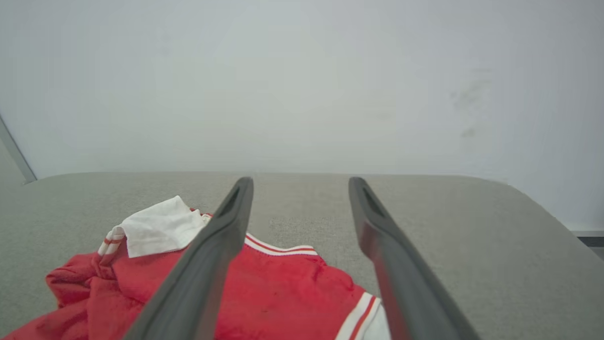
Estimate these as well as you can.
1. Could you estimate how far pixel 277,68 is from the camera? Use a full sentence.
Measured from the camera, pixel 277,68 is 58.9 centimetres away.
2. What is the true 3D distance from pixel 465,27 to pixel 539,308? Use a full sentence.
In the real scene, pixel 465,27 and pixel 539,308 are separated by 53.6 centimetres, point to point.
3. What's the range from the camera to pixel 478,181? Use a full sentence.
The range from the camera to pixel 478,181 is 43.7 centimetres.
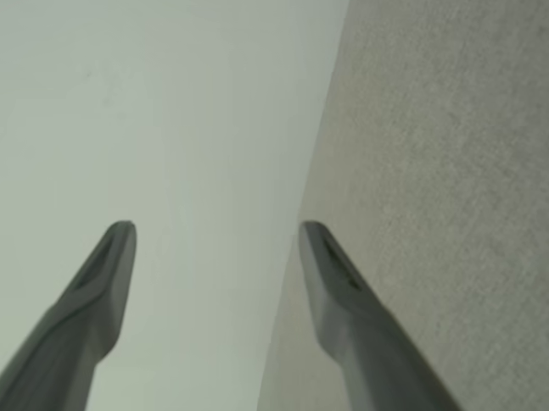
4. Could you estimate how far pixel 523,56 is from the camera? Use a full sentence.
Measured from the camera, pixel 523,56 is 17.7 centimetres away.
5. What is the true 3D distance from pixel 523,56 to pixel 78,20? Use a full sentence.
In the real scene, pixel 523,56 and pixel 78,20 are separated by 53.5 centimetres, point to point.
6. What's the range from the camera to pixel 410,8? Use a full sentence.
The range from the camera to pixel 410,8 is 25.9 centimetres.
